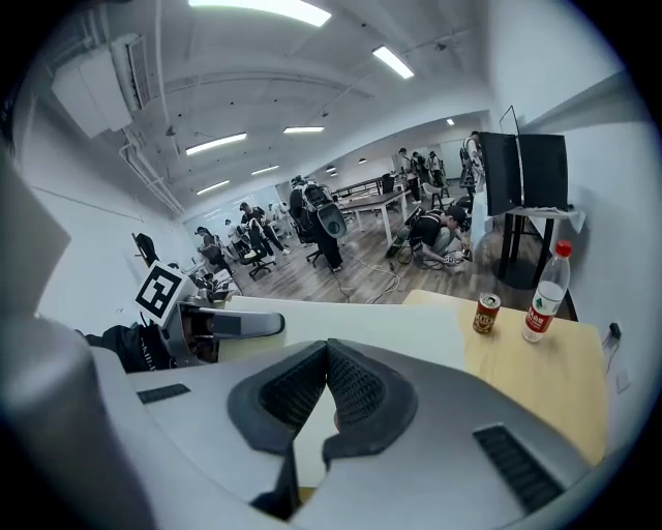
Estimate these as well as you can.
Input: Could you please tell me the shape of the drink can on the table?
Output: The can is cylindrical.
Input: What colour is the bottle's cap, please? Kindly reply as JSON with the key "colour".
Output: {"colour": "red"}
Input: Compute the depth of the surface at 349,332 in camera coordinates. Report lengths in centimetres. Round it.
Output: 17 cm.
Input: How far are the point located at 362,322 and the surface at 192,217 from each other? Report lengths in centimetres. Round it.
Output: Approximately 662 cm.
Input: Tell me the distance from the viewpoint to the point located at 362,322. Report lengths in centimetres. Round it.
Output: Maybe 18 cm.
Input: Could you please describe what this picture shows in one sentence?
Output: A wide-angle view from a gripper over a table with a can and a bottle on it, in a bright room where several people are standing, sitting or crouching among desks and chairs.
